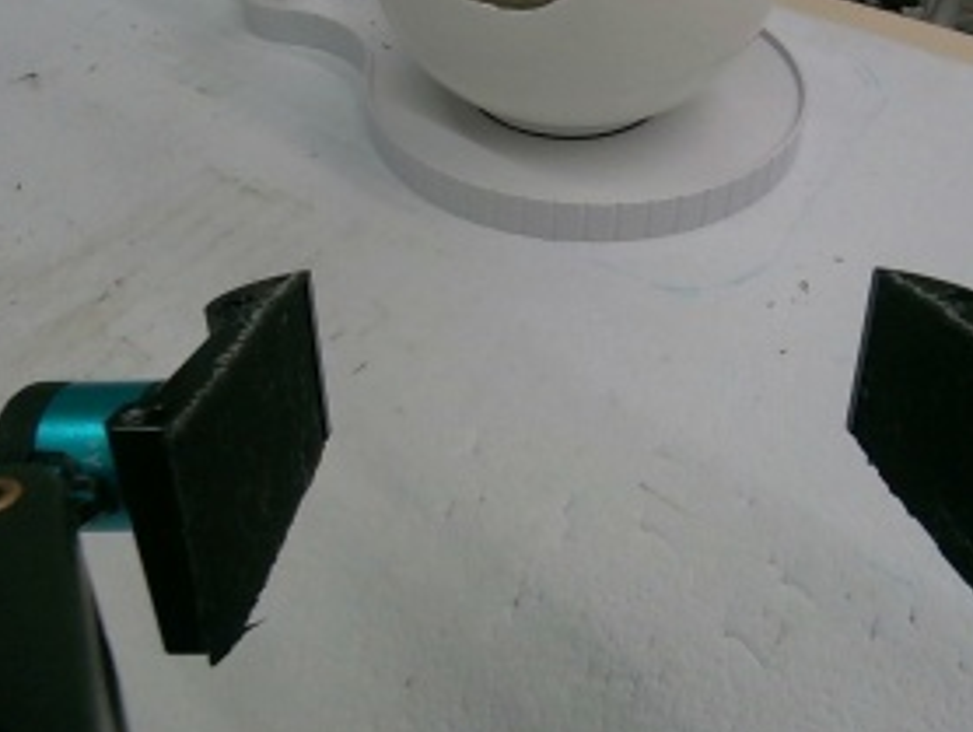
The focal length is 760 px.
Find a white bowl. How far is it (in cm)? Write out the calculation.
Position in the image: (575, 61)
Opposite edges: (404, 38), (750, 38)
Size in the image = 750 - 404 = 346 px
Physical size ≈ 10.7 cm
Depth = focal length · physical size / size in the image = 760 · 10.7 / 346 = 23.5 cm
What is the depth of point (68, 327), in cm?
22.1
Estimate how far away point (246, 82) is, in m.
0.311
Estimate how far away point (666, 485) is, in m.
0.186
